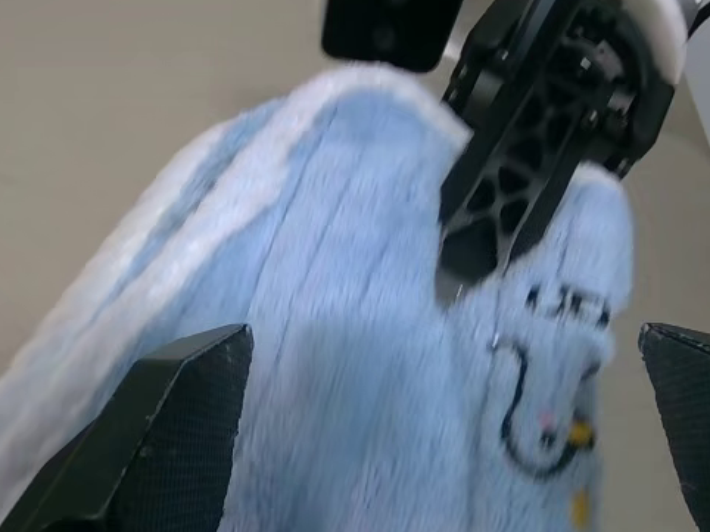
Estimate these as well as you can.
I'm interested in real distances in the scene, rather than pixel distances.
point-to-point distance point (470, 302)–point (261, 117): 6.8 cm
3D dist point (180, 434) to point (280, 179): 7.2 cm
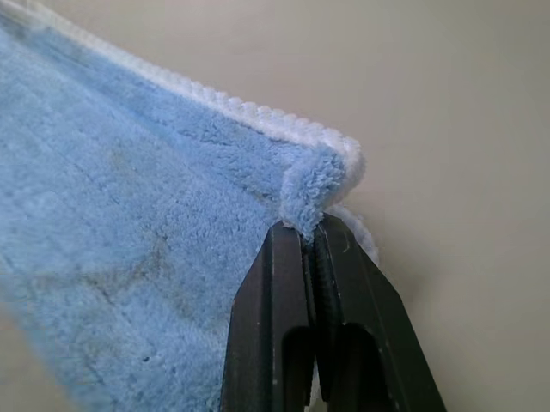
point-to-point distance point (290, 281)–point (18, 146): 12.6 cm
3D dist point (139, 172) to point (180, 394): 7.3 cm
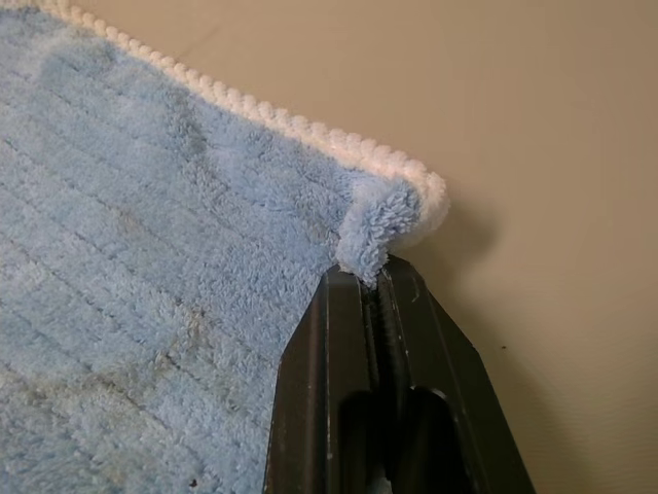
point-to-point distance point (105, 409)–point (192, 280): 3.2 cm
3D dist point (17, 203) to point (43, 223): 1.3 cm
